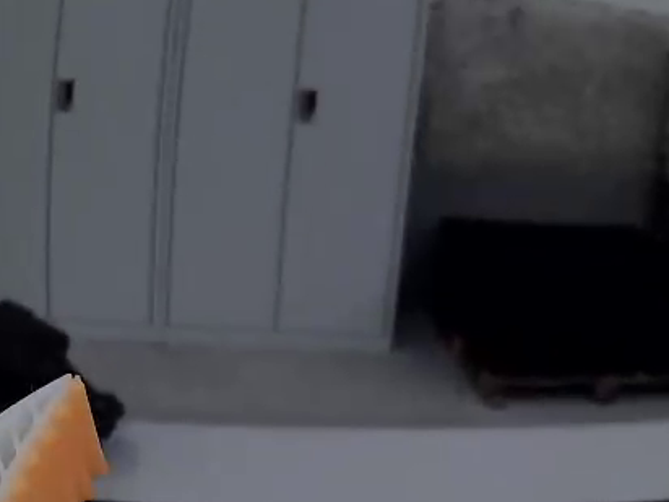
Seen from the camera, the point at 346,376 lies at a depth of 355 centimetres.
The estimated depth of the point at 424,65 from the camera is 393 centimetres.
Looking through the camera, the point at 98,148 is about 348 centimetres away.
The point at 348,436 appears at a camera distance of 122 centimetres.
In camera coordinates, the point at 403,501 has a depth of 103 centimetres.
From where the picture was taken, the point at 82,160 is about 348 centimetres away.
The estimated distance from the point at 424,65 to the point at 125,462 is 314 centimetres.
